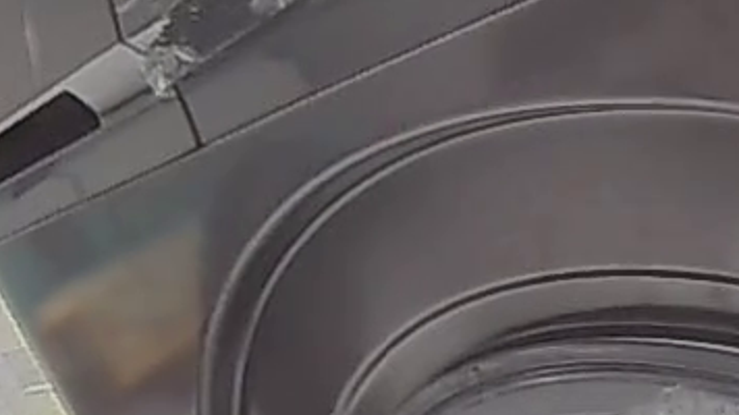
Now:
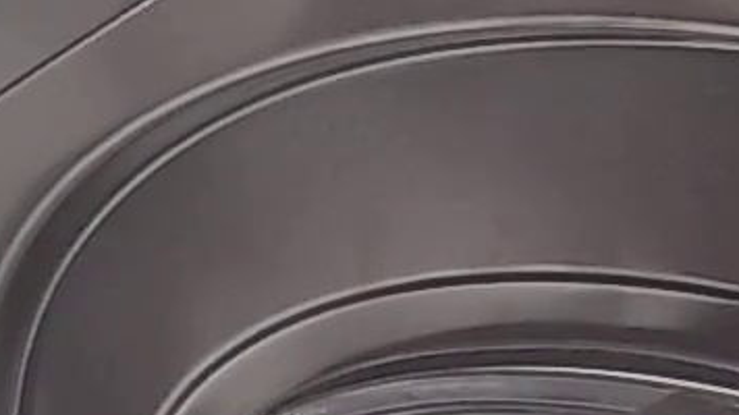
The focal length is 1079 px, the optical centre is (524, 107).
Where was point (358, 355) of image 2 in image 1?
[522, 325]
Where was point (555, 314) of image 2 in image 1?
[678, 302]
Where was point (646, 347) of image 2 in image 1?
out of view
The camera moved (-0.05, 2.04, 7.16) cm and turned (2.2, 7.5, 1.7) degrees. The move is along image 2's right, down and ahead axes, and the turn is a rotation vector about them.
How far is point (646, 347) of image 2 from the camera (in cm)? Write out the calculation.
In image 1: out of view, so can't triangulate
Depth by eye ≈ 18.6 cm
